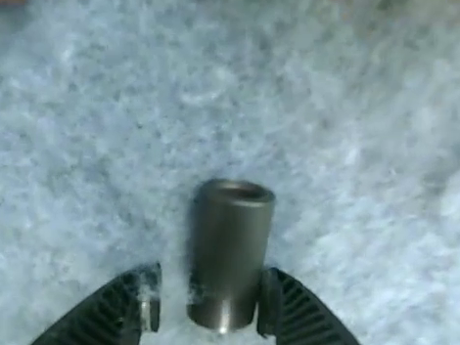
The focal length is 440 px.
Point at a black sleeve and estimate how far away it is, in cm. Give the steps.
Location: (229, 248)
Edges: (212, 329), (236, 180)
Apparent size = √((236 − 212)² + (329 − 180)²) = 151 px
True size ≈ 3.8 cm
Distance = focal length × true size / apparent size = 440 × 3.8 / 151 = 11.1 cm
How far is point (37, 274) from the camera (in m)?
0.120
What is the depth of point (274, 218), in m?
0.115
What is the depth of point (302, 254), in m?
0.119
